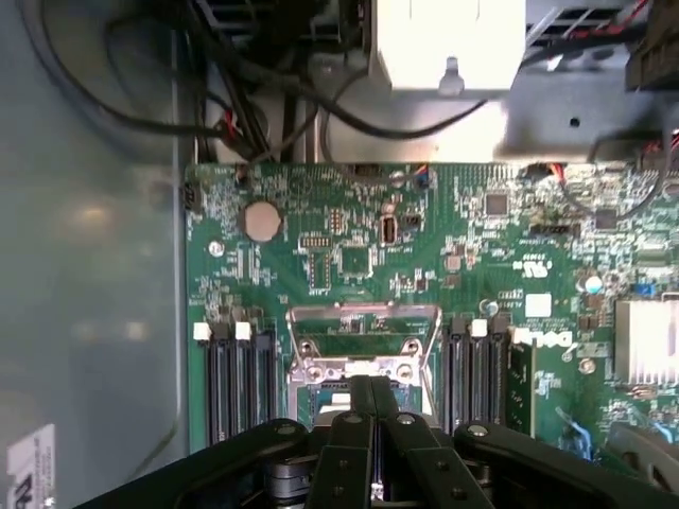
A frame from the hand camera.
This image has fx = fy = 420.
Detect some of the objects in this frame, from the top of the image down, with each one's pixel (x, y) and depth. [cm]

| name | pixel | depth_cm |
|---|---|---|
| black cable | [34, 19] | 11.3 |
| black cable | [663, 173] | 21.1 |
| green circuit board | [373, 266] | 21.9 |
| silver heat sink | [646, 332] | 20.9 |
| black memory slot | [264, 341] | 20.1 |
| black memory slot | [499, 345] | 21.4 |
| black memory slot | [458, 355] | 21.6 |
| black memory slot | [481, 363] | 21.6 |
| black memory slot | [448, 366] | 21.6 |
| black memory slot | [249, 368] | 21.8 |
| black memory slot | [215, 404] | 21.8 |
| black memory slot | [224, 413] | 22.0 |

